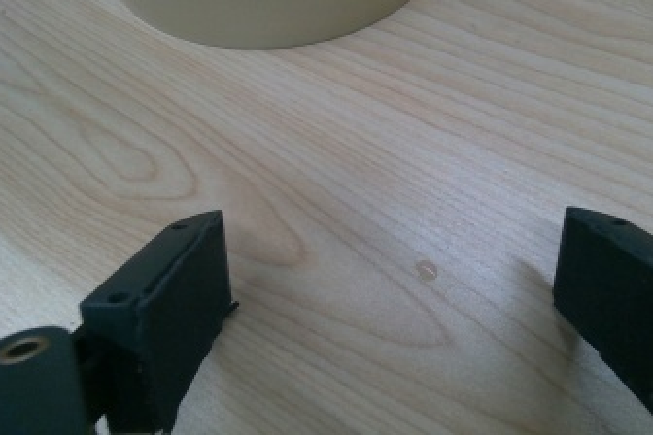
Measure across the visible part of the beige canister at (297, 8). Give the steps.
Real span ≈ 9.4 cm
Opposite edges: (131, 8), (397, 8)
Span in pixels = 397 - 131 = 266 px
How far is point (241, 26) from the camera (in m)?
0.136
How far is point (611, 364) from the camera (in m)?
0.075
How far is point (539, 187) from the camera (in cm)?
11.8
